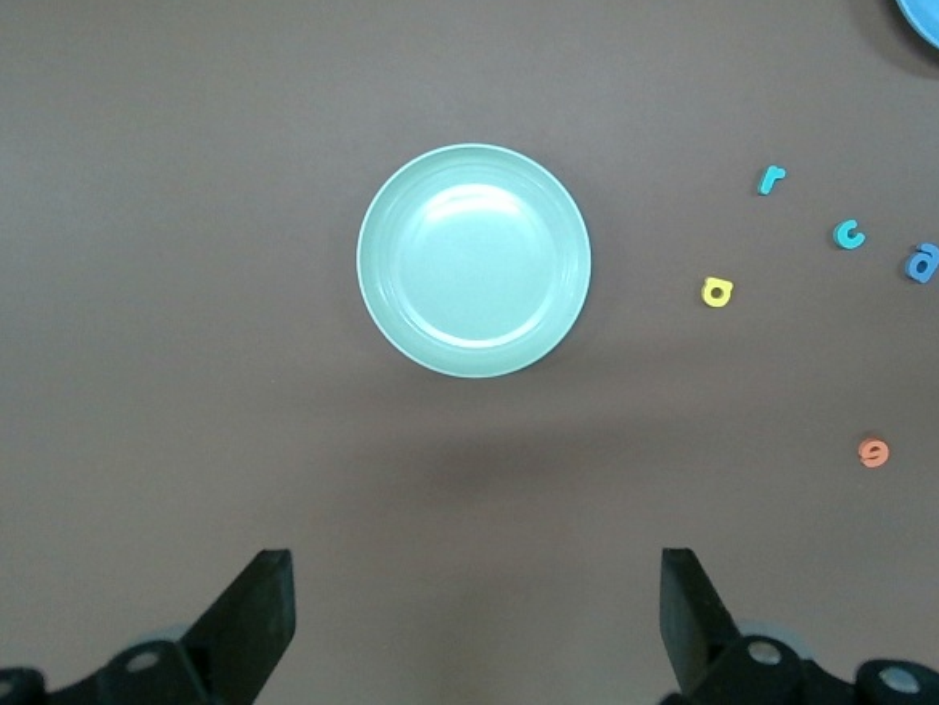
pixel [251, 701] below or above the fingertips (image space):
below
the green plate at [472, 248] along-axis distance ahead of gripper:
15.3 inches
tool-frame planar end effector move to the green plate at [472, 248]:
1.2 inches left and 3.8 inches up
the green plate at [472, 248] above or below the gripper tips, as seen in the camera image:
above
